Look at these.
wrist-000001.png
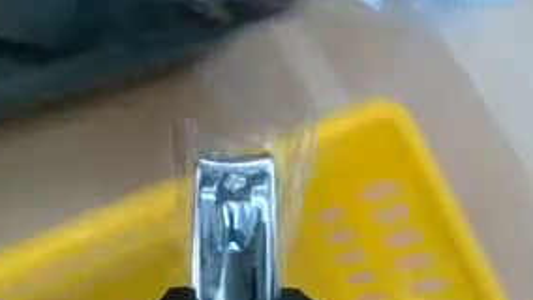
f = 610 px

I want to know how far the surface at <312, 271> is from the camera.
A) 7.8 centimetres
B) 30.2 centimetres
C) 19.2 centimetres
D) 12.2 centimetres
C
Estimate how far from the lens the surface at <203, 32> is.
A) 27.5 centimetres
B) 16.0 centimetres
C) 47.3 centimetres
B
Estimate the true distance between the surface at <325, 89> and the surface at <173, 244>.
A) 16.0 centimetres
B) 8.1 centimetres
B
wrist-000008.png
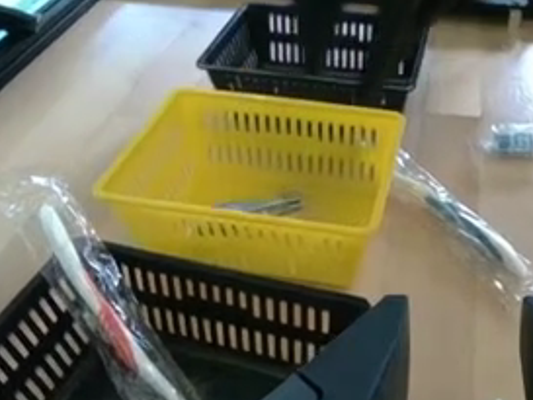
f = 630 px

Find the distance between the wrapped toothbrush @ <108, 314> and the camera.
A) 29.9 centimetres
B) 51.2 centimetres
A
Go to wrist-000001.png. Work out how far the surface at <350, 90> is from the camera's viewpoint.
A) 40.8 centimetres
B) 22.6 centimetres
B
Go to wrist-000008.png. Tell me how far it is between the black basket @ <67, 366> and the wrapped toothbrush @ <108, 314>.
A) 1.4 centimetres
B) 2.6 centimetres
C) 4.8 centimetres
C
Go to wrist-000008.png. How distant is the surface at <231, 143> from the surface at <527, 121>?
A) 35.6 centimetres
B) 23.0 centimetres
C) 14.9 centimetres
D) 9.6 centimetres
B
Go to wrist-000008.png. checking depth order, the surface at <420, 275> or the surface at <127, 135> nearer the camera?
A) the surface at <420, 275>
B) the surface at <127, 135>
A
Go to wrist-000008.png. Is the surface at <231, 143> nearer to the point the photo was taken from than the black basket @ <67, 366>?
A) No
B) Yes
A
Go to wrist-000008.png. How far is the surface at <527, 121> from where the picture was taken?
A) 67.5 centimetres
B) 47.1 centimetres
B
